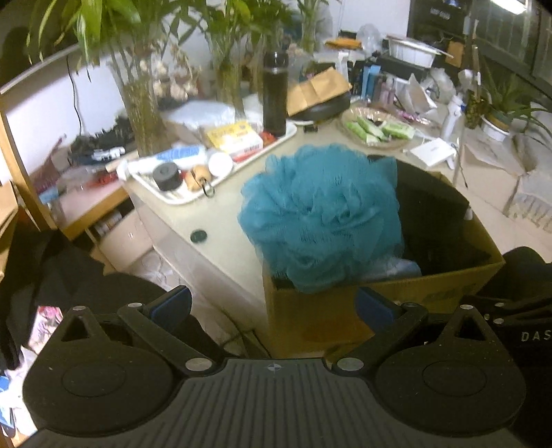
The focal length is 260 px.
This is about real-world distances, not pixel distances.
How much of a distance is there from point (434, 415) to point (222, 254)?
40.8 centimetres

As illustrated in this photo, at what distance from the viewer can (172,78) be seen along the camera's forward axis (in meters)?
0.322

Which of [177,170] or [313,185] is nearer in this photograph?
[313,185]

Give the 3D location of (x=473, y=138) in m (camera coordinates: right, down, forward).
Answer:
(1.201, -0.539, 1.115)

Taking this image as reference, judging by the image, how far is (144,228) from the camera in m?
0.823

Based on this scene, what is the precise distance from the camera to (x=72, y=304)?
335mm

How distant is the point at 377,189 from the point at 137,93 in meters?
0.537

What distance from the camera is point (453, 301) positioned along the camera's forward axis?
0.768 feet

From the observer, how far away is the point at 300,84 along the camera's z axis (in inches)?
26.32

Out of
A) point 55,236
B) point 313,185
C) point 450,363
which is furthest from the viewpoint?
point 55,236

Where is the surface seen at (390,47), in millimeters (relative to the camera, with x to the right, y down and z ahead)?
(507, -780, 809)

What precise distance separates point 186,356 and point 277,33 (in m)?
0.887

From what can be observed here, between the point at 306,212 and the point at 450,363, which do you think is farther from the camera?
the point at 306,212

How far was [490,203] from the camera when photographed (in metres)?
1.105

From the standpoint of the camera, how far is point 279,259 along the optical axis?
171 millimetres

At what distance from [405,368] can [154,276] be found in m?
0.965

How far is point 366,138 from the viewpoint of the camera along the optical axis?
2.087 feet

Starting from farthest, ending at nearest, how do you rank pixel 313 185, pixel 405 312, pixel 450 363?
pixel 313 185, pixel 405 312, pixel 450 363

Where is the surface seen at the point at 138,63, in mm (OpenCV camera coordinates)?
(-270, -332, 382)

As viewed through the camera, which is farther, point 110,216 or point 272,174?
point 110,216

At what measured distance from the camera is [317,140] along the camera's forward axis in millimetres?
669

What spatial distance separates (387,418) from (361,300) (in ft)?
0.281

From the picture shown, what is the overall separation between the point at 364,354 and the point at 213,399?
0.042m
